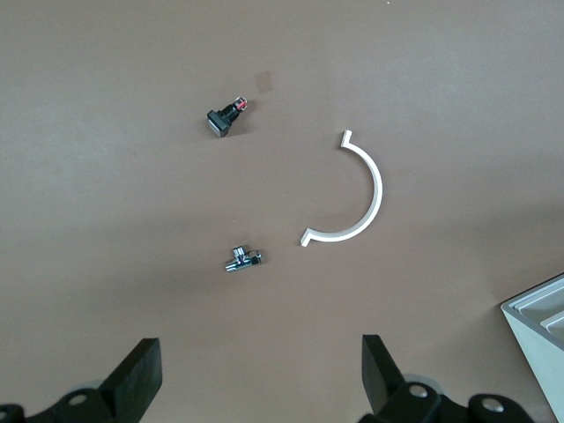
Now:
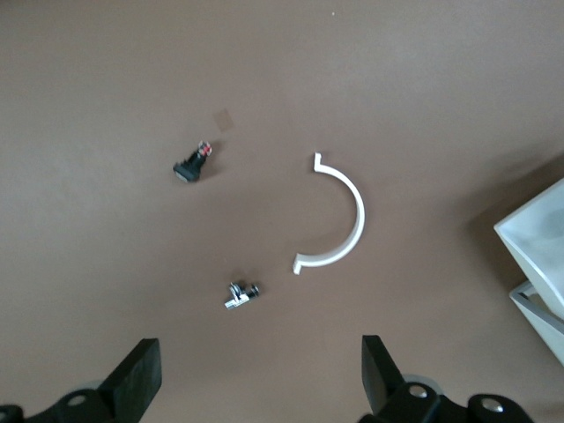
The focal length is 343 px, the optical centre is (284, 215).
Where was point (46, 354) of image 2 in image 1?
[25, 288]
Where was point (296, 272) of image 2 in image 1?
[303, 246]
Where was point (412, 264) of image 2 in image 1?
[416, 259]
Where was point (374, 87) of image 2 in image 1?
[412, 80]
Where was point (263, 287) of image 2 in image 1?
[266, 256]
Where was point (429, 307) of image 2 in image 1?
[423, 304]
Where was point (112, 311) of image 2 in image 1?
[106, 254]
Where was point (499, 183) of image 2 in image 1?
[509, 194]
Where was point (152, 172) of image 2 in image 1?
[182, 118]
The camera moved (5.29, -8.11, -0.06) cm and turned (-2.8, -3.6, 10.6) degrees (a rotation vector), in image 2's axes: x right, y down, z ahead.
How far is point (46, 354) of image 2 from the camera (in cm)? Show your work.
Same point in image 1: (25, 288)
Lens distortion: small
Corrected for the turn = (25, 288) rotated by (2.8, 3.6, -10.6) degrees = (75, 310)
Shift in y = 310 - 354 = -44 px
Pixels from centre = 310 - 215 = 95 px
Depth = (focal length × move down - pixels from centre × move ahead) / shift = (343 × (-8.11) - 95 × (-0.06)) / (-44) = (-2781.73 - (-5.7)) / (-44) = -2776.03 / (-44) = 63.1 cm
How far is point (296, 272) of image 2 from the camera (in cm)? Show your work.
Same point in image 1: (303, 246)
Lens distortion: small
Corrected for the turn = (303, 246) rotated by (2.8, 3.6, -10.6) degrees = (328, 223)
Shift in y = 223 - 272 = -49 px
Pixels from centre = 223 - 215 = 8 px
Depth = (focal length × move down - pixels from centre × move ahead) / shift = (343 × (-8.11) - 8 × (-0.06)) / (-49) = (-2781.73 - (-0.48)) / (-49) = -2781.25 / (-49) = 56.8 cm
